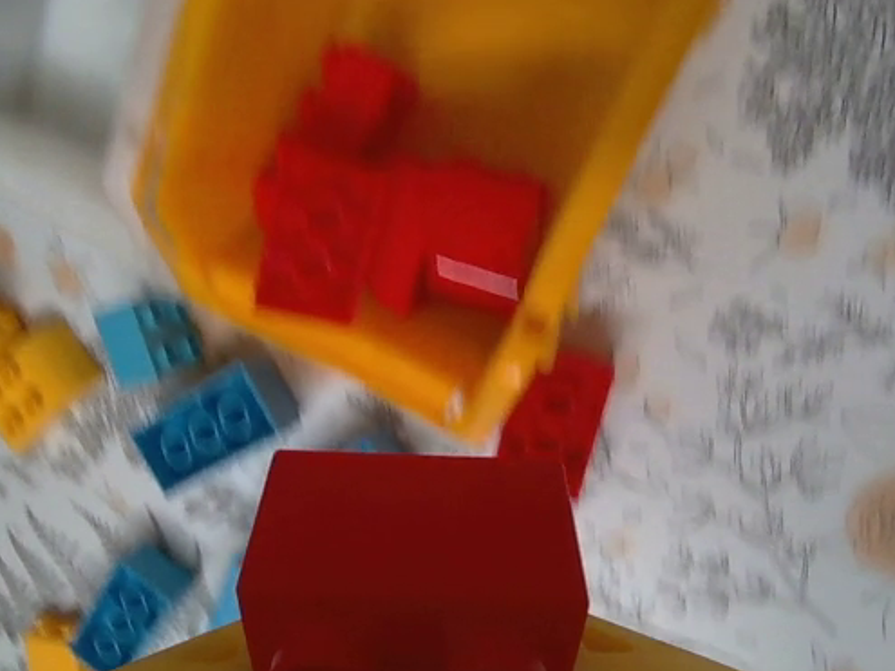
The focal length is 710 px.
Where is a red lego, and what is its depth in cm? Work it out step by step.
Pixel: (413, 592)
Endpoints: (244, 632), (581, 632)
Apparent size = 581 - 244 = 337 px
True size ≈ 3.2 cm
Depth = focal length × true size / apparent size = 710 × 3.2 / 337 = 6.7 cm
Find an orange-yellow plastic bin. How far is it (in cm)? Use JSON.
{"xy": [545, 49], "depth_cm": 22.8}
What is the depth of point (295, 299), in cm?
21.9
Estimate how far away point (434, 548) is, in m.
0.07
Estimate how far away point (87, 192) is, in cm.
24.3
